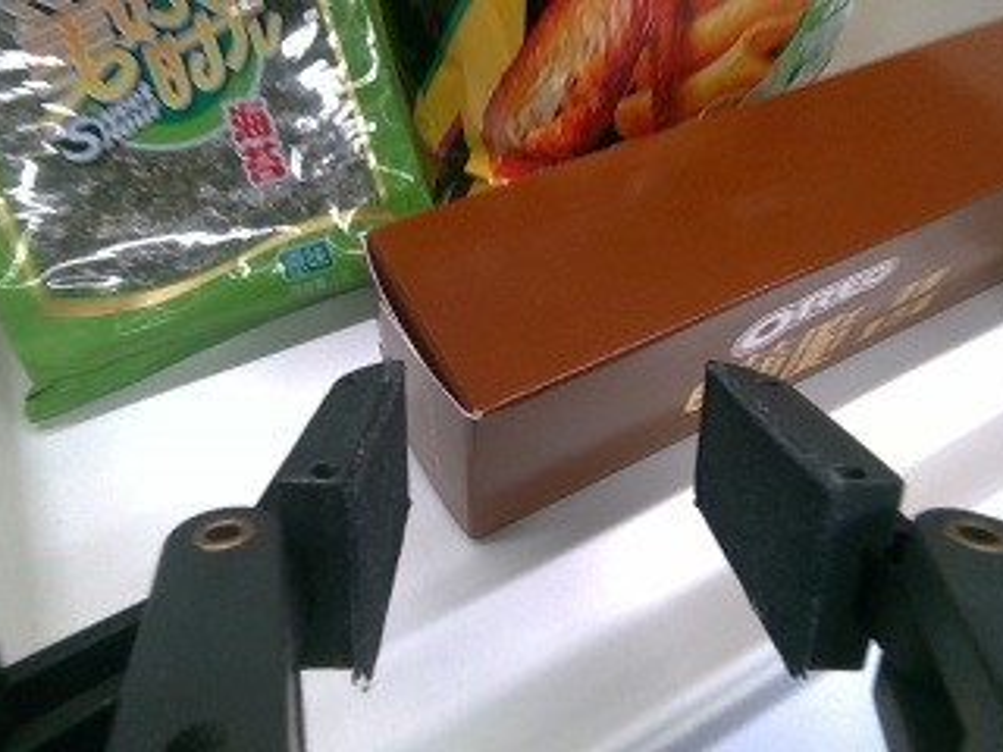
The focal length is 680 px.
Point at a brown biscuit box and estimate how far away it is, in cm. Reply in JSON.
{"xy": [741, 267], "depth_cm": 12.6}
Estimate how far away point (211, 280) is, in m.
0.166
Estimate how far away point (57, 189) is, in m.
0.153
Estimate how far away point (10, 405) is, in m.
0.167
